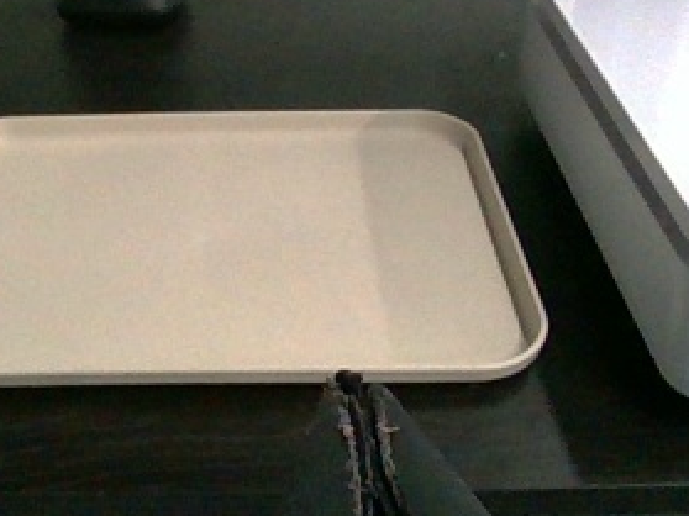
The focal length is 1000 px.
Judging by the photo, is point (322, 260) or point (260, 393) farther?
point (322, 260)

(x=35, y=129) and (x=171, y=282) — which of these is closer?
(x=171, y=282)

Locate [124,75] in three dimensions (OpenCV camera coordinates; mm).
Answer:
(-145, -121, 644)

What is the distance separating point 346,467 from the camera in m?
0.086

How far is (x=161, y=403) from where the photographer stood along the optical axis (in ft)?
1.329

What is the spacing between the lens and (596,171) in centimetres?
46.1

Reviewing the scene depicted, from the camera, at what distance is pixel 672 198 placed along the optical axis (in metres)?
0.378

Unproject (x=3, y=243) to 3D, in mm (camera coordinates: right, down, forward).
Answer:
(-170, -7, 486)

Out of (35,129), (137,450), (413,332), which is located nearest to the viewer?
(137,450)

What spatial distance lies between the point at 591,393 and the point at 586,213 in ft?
0.329

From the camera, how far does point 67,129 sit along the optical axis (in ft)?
1.876

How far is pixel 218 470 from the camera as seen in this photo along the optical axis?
1.239 feet

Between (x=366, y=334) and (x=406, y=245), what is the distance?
70 mm

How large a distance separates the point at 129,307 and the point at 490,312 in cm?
16.1

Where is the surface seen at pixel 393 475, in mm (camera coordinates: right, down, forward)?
(4, 18, 85)

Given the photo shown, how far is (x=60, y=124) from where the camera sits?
0.571 meters

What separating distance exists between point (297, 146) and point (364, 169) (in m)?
0.045

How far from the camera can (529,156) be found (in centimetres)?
56.1

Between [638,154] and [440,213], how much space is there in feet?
0.418

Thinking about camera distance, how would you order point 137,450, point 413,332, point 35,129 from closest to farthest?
point 137,450
point 413,332
point 35,129

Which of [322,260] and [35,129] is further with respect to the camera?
[35,129]

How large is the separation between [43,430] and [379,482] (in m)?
0.334

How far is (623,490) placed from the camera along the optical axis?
37.4cm
